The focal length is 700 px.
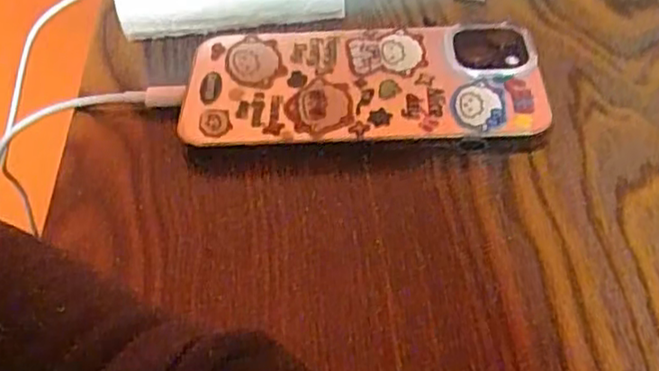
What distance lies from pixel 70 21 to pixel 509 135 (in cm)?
22.8

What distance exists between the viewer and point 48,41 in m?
0.368

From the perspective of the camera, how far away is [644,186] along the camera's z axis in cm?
24.8

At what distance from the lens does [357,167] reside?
0.257 metres

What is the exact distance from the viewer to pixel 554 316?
0.221 m

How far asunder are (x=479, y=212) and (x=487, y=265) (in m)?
0.020

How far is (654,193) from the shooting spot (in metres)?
0.245

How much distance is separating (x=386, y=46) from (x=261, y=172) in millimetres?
79

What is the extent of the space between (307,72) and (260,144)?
4.1 centimetres

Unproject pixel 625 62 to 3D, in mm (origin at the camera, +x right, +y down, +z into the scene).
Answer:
(123, -51, 291)

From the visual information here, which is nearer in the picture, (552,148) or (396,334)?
(396,334)

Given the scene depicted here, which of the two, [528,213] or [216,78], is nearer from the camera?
[528,213]

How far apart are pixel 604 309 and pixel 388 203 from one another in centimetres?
7.9

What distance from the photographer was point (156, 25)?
0.307 metres

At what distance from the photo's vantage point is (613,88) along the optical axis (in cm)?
28.1

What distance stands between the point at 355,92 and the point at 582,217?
0.096 meters

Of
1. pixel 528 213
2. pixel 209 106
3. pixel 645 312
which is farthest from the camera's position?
pixel 209 106

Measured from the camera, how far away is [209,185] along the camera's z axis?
26.1 cm

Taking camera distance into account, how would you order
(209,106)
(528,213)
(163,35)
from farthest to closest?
(163,35) > (209,106) > (528,213)

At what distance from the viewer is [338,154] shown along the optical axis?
0.259 meters

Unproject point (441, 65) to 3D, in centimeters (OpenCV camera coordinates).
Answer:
(4.5, -4.8, 27.9)

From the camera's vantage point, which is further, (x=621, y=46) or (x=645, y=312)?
(x=621, y=46)

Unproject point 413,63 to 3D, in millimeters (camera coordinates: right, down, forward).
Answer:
(34, -49, 283)
